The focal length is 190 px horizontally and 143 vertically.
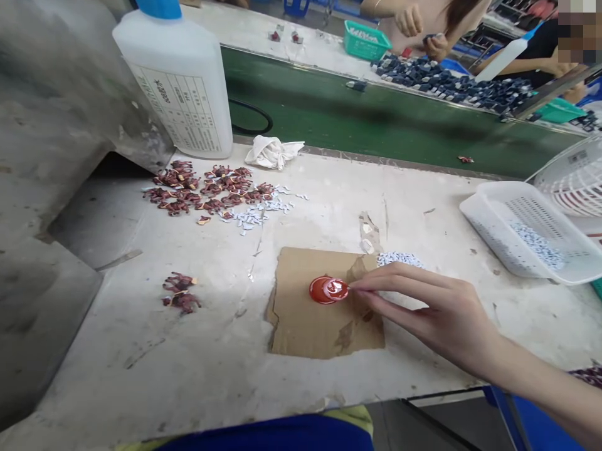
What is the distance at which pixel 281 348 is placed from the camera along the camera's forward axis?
183mm

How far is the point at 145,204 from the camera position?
229 millimetres

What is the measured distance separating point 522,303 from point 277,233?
1.263 feet

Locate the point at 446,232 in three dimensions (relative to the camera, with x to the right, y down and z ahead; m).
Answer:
(0.240, 0.016, 0.316)

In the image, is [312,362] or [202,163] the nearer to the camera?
[312,362]

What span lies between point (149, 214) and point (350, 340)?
0.29m

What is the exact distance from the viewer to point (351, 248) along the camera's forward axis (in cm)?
26.2

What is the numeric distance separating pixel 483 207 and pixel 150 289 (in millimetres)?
472

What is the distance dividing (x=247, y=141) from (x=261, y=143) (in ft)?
0.18

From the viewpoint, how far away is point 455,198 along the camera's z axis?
0.36m

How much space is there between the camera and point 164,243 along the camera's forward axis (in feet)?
0.70

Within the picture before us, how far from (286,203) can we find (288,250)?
8.7cm

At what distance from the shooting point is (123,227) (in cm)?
21.4

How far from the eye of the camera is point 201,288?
0.20 metres

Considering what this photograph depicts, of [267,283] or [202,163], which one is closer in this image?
[267,283]

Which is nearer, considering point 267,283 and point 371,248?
point 267,283

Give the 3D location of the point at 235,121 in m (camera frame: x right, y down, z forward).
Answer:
(-0.111, -0.232, 0.333)

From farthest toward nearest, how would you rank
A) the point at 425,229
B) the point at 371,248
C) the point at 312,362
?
1. the point at 425,229
2. the point at 371,248
3. the point at 312,362

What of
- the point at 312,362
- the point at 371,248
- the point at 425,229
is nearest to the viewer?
the point at 312,362

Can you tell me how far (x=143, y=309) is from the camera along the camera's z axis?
18.2 cm

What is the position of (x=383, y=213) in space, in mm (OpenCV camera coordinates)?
(130, -26, 306)

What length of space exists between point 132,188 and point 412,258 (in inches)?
14.93

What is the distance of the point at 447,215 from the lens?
0.34 m
